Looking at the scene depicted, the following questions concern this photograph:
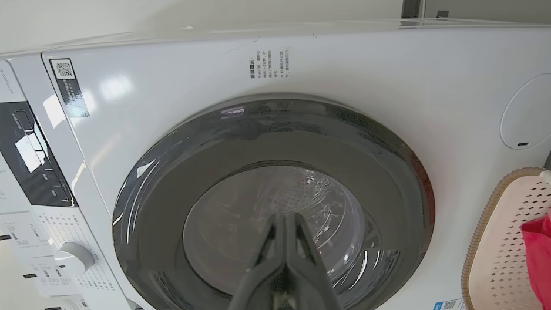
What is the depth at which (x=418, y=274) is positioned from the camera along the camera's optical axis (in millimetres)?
535

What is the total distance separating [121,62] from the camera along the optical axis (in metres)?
0.376

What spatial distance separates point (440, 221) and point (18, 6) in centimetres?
121.6

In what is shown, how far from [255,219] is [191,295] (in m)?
0.189

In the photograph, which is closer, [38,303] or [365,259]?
[365,259]

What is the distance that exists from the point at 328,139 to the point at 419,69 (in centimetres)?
16.3

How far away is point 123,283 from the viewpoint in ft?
1.724

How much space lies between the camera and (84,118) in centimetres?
40.0

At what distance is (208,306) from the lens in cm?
53.2

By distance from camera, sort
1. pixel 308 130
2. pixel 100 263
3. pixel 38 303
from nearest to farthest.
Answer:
pixel 308 130, pixel 100 263, pixel 38 303

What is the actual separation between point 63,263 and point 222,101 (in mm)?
410

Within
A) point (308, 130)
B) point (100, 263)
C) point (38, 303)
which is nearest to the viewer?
point (308, 130)

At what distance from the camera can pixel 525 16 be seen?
55.2cm

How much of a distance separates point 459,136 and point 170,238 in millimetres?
481

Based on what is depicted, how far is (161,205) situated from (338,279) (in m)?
0.334

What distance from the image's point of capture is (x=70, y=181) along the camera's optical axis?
0.438 meters

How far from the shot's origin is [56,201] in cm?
45.2

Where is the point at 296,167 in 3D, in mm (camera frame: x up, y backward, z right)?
(-18, -423, 30)

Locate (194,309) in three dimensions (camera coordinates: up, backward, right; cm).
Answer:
(-29.3, -52.3, -15.5)

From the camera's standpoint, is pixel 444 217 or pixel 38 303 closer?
pixel 444 217

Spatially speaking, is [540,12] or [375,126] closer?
[375,126]

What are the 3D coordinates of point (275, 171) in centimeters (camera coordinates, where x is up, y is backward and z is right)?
(-2.7, -46.6, -0.1)

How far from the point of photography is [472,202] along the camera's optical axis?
0.492m
